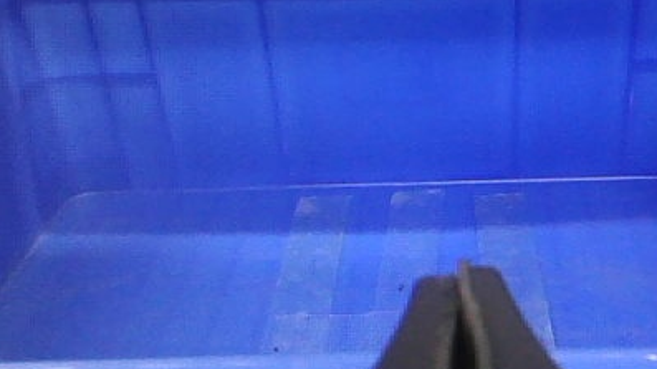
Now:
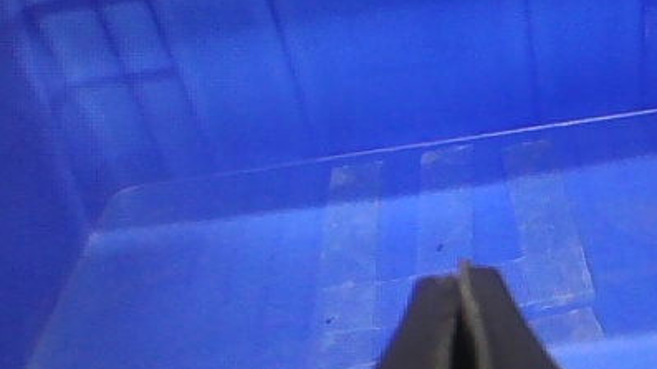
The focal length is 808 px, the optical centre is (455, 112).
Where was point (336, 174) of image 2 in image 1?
[303, 203]
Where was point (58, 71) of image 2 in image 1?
[34, 63]
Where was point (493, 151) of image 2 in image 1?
[466, 198]
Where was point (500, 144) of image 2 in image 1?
[473, 193]
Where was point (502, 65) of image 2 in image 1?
[485, 112]
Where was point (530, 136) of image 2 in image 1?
[504, 188]
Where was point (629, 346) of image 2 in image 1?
[612, 359]
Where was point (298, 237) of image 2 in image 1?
[256, 261]
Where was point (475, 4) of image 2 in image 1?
[466, 47]
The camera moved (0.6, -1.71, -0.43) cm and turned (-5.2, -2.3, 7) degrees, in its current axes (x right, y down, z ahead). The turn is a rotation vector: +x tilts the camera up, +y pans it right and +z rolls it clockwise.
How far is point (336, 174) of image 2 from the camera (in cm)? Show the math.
Match in image 1: (303, 203)
Lens distortion: small
Corrected for the turn = (303, 203) rotated by (5.2, 2.3, -7) degrees = (345, 145)
Parallax in y = 145 - 174 = -29 px
Pixels from centre = 145 - 112 = 33 px
Depth = (focal length × move down - pixels from centre × move ahead) / parallax = (808 × (-1.71) - 33 × (-0.43)) / (-29) = (-1381.68 - (-14.19)) / (-29) = -1367.49 / (-29) = 47.2 cm
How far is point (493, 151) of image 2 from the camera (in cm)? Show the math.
Match in image 1: (466, 198)
Lens distortion: small
Corrected for the turn = (466, 198) rotated by (5.2, 2.3, -7) degrees = (504, 121)
Parallax in y = 121 - 151 = -30 px
Pixels from centre = 121 - 112 = 9 px
Depth = (focal length × move down - pixels from centre × move ahead) / parallax = (808 × (-1.71) - 9 × (-0.43)) / (-30) = (-1381.68 - (-3.87)) / (-30) = -1377.81 / (-30) = 45.9 cm
